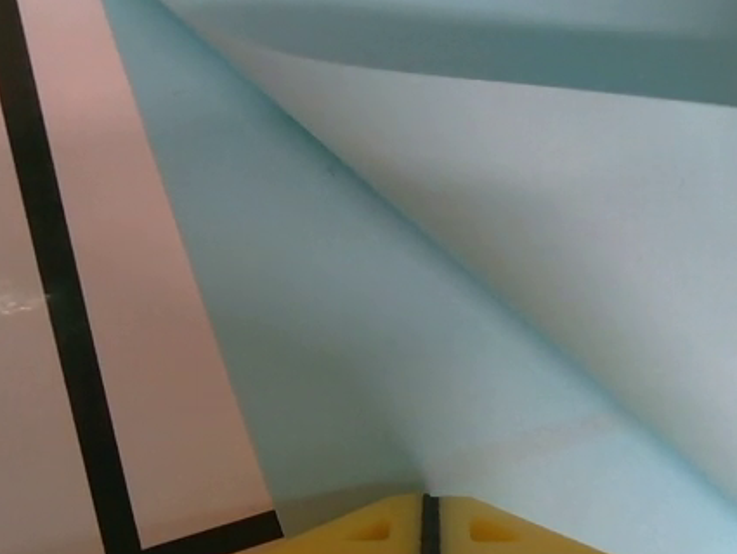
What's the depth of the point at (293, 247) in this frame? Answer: Roughly 8.9 cm
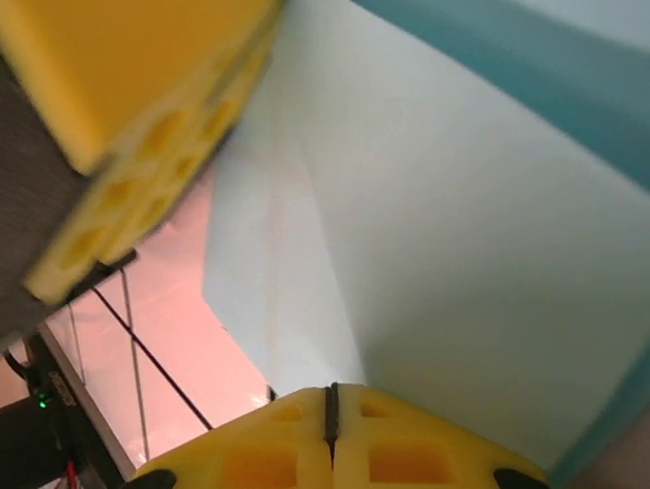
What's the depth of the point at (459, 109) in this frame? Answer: Roughly 6.9 cm
